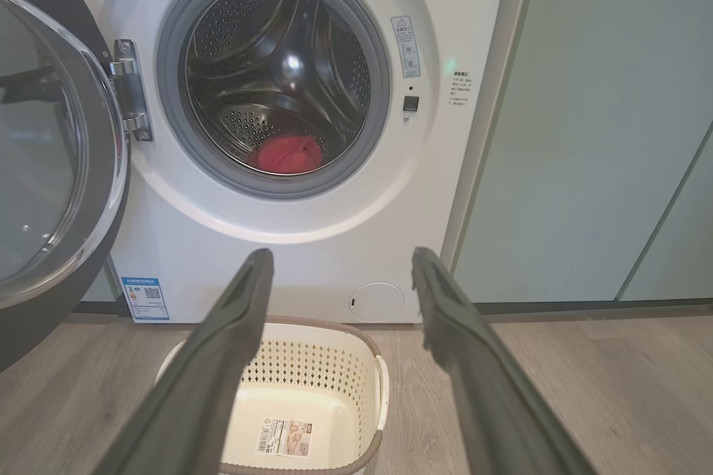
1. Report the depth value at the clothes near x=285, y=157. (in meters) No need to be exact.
Roughly 0.58 m.
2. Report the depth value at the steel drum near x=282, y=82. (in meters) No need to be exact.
Roughly 0.52 m.
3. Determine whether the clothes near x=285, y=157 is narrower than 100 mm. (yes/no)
Yes.
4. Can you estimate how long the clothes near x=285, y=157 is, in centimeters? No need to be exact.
Roughly 11 cm.
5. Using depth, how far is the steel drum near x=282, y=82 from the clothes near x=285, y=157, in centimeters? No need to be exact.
Roughly 12 cm.
